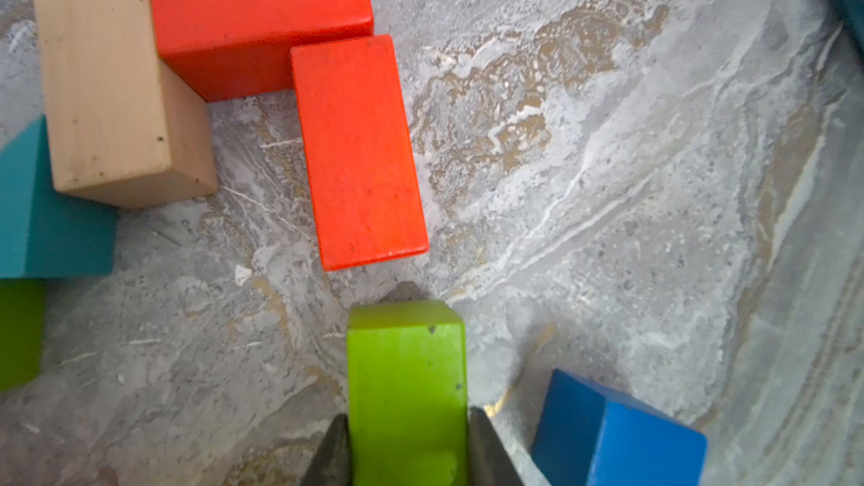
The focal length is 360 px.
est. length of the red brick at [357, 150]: 5.8 centimetres
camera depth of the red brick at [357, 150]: 9.7 centimetres
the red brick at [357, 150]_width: 2.8 centimetres
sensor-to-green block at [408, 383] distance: 8.8 centimetres
